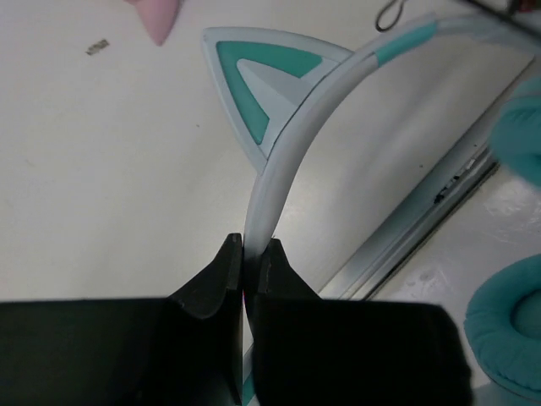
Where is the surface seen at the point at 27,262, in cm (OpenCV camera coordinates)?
(-32.3, 7.5, 43.7)

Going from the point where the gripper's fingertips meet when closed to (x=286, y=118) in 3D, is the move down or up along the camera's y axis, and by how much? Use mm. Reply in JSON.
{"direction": "up", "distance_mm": 48}

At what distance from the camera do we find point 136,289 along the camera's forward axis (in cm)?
40.4

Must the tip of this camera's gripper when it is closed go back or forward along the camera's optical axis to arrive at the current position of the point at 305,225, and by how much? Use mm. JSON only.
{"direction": "forward", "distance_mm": 205}

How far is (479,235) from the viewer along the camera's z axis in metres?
0.313

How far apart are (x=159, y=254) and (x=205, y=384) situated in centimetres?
35.4

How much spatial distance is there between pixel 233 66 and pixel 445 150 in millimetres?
275

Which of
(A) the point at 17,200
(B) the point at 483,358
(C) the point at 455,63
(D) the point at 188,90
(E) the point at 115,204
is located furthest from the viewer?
(A) the point at 17,200

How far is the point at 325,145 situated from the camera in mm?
345

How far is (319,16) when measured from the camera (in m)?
0.338

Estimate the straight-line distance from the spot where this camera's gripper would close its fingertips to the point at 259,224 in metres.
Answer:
0.028

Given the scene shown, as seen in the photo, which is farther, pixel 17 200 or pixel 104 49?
pixel 17 200

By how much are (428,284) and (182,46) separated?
14.43 inches

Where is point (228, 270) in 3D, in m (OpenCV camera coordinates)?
(-0.013, 0.019, 0.100)

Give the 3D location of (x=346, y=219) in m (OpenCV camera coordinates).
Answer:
(0.078, 0.014, 0.345)

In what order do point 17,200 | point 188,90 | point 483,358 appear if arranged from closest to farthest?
point 483,358
point 188,90
point 17,200

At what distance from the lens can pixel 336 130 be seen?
341 millimetres

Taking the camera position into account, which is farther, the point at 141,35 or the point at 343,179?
the point at 141,35

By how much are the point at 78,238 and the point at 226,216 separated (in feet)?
0.659

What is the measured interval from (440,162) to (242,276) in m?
0.290

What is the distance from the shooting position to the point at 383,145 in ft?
1.091

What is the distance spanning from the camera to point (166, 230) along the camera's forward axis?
1.279ft

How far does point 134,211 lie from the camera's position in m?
0.398

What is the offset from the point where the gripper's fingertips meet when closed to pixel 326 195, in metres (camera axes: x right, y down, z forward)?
(0.065, -0.027, 0.198)

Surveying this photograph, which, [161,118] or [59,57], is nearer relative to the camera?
[161,118]

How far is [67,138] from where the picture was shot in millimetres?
412

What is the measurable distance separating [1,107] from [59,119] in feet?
0.306
